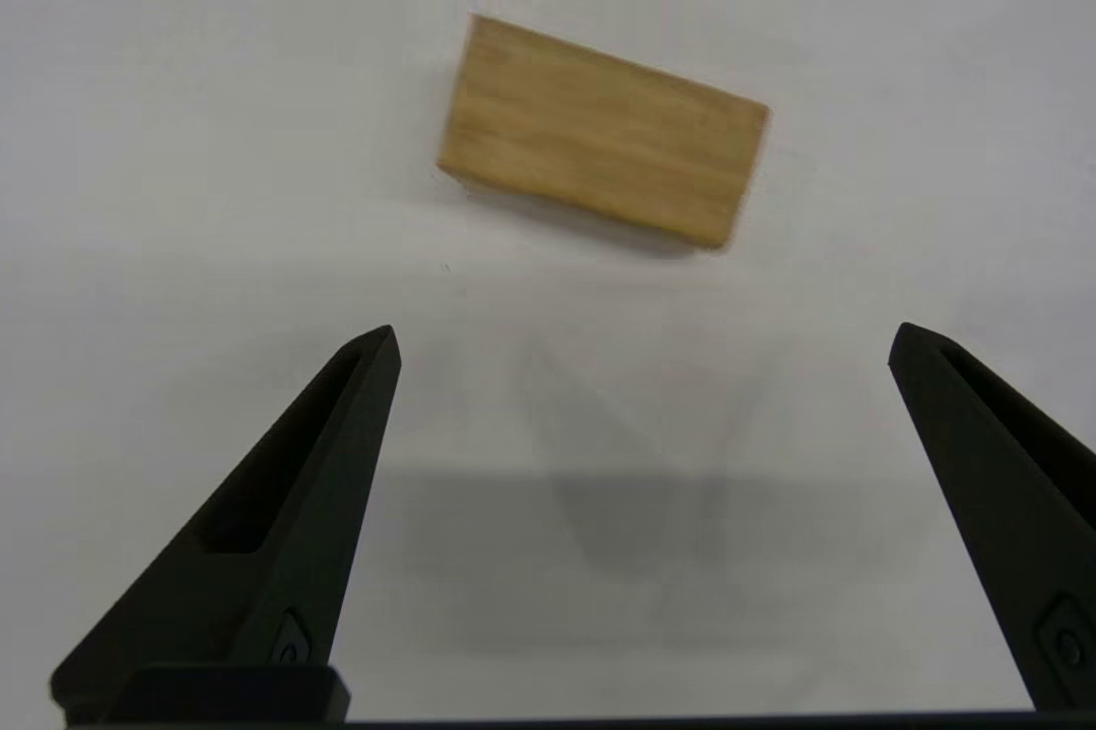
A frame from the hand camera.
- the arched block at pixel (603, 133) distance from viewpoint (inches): 4.9
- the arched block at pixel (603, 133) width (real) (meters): 0.029
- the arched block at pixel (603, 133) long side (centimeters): 5.9
